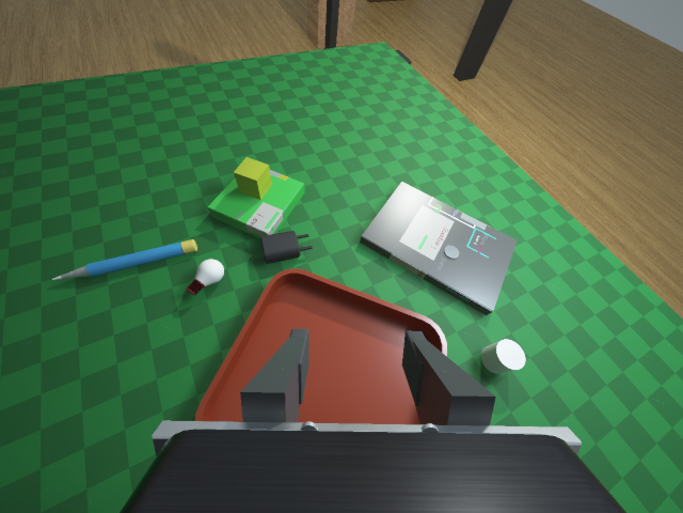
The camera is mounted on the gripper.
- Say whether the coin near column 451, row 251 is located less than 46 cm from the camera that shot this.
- yep
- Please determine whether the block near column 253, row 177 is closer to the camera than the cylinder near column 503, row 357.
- nope
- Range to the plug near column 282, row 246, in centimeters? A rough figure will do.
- 34 cm from the camera.
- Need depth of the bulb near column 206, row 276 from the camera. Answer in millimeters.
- Looks like 307 mm.
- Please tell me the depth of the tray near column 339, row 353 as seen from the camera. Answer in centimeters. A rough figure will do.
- I'd estimate 30 cm.
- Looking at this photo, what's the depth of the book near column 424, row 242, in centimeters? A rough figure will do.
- The book near column 424, row 242 sits about 37 cm away.
